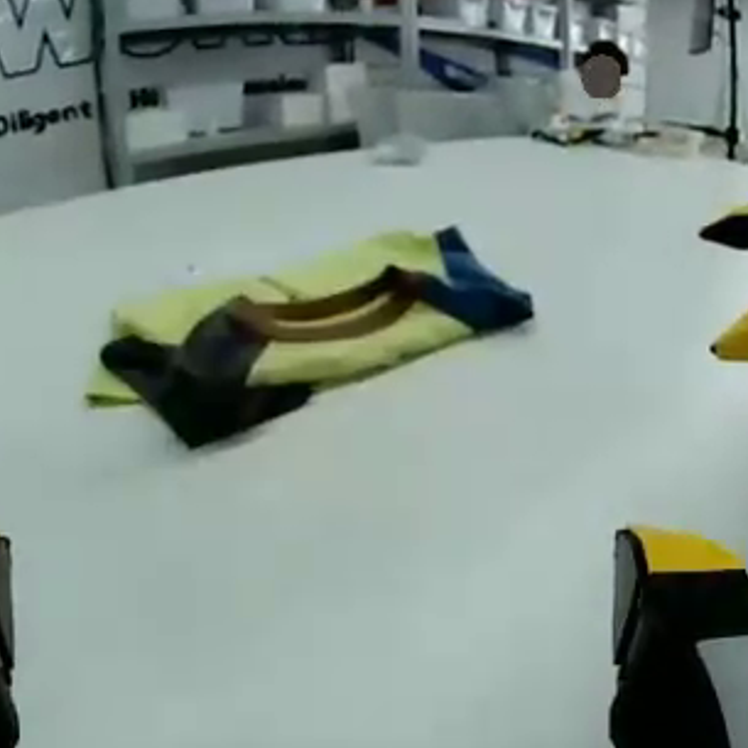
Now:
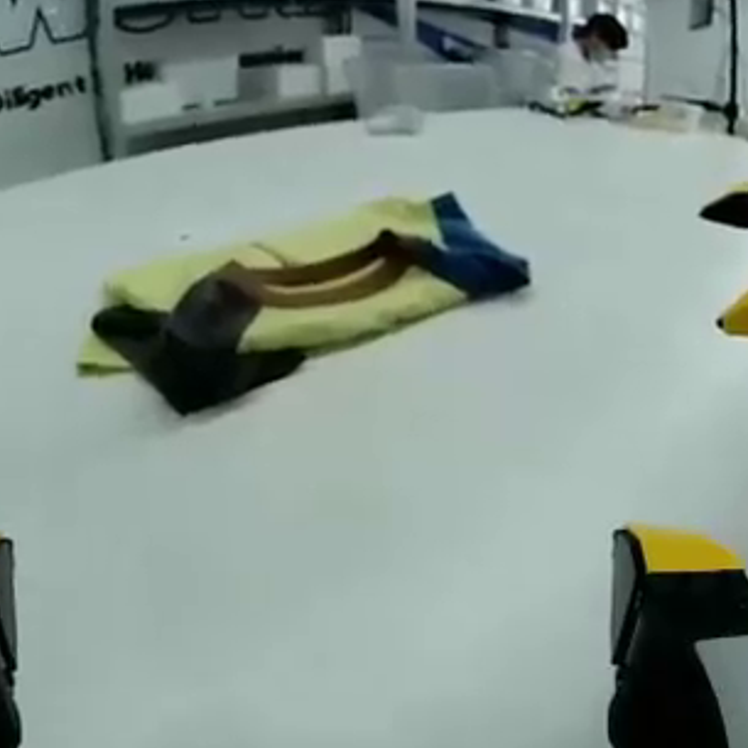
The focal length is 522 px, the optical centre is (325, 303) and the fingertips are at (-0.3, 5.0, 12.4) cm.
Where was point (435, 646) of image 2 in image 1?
[440, 666]
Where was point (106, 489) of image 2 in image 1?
[115, 518]
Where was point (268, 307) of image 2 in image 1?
[276, 342]
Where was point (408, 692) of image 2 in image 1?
[413, 711]
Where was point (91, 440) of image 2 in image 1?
[98, 468]
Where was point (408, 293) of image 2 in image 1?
[413, 328]
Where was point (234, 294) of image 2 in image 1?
[242, 329]
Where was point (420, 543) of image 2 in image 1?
[426, 571]
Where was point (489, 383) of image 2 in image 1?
[493, 417]
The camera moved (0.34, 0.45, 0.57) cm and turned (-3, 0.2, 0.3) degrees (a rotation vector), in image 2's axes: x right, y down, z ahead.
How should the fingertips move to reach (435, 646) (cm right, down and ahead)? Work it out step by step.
In image 1: (440, 666)
Lens distortion: too large to triangulate
Depth by eye ≈ 15.5 cm
Right of the camera ≈ 4.0 cm
Down from the camera ≈ 12.3 cm
From the fingertips = (right, down, depth) - fingertips = (4.0, 12.3, 15.5) - (-0.3, 5.0, 12.4) = (4.3, 7.3, 3.1) cm
If I closed now, would that point be between the fingertips? no
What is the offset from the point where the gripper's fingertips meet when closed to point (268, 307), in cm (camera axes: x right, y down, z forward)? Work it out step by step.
In image 1: (276, 342)
Lens distortion: small
Corrected for the turn = (276, 342) rotated by (3, -0.2, -0.3) degrees = (274, 315)
Disparity in y = 315 - 307 = 8 px, too small to triangulate
Depth by eye ≈ 34.2 cm
Right of the camera = (x - centre x) · depth / focal length = (268 - 325) · 34.2 / 522 = -3.7 cm
Down from the camera = (y - centre y) · depth / focal length = (307 - 303) · 34.2 / 522 = 0.3 cm
From the fingertips = (right, down, depth) - fingertips = (-3.7, 0.3, 34.2) - (-0.3, 5.0, 12.4) = (-3.4, -4.7, 21.8) cm
If I closed now, would that point be between the fingertips? no
